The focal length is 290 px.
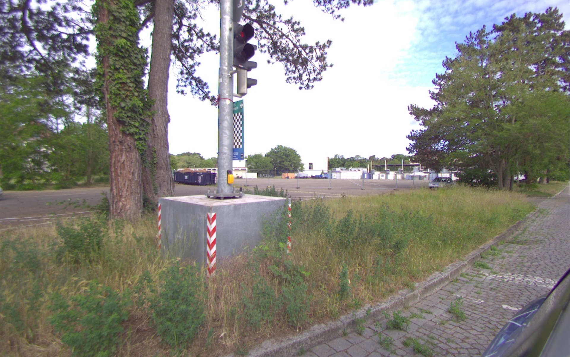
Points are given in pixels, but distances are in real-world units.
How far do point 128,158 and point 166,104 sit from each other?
7.88 feet

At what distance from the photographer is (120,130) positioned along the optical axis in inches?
234

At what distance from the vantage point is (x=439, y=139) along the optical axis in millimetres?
36444

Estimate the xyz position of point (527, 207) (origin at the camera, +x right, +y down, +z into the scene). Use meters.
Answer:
(10.09, 1.28, 12.09)

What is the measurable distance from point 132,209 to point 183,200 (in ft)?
9.84

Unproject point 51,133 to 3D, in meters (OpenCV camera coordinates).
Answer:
(-16.59, -2.92, 21.32)

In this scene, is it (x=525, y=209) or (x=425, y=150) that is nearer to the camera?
(x=525, y=209)

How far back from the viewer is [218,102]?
4330 millimetres

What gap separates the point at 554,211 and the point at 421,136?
77.8ft

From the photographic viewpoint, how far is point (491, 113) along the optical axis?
88.3 feet

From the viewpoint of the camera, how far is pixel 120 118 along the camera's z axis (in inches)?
233

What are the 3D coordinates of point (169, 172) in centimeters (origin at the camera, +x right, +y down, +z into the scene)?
(-291, -7, 766)

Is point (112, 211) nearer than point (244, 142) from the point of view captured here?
No

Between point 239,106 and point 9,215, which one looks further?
point 9,215

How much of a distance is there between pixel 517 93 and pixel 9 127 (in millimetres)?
40920

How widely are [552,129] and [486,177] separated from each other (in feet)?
23.6

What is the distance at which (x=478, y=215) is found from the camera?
28.0ft

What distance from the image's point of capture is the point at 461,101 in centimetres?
2656

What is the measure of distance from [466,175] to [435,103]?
12.7 meters

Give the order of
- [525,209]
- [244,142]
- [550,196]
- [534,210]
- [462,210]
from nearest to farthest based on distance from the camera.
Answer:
[244,142], [462,210], [525,209], [534,210], [550,196]

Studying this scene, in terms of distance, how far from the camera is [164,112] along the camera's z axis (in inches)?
310

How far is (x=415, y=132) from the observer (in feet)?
118

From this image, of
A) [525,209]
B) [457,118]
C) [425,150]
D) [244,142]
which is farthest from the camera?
[425,150]
